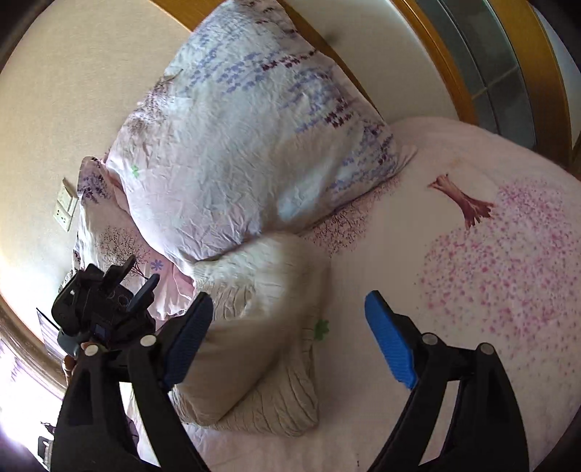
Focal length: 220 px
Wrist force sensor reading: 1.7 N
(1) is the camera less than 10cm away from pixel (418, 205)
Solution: No
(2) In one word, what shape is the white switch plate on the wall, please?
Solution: Rectangular
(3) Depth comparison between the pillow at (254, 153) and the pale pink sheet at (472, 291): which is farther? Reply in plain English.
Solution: The pillow is further away.
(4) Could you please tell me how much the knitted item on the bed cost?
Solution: Sorry, the photo can't show that.
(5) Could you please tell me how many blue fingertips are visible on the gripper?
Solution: Two blue fingertips
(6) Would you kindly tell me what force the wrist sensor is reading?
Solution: The wrist force sensor is reading 1.7 N.
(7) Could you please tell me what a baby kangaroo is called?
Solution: A joey
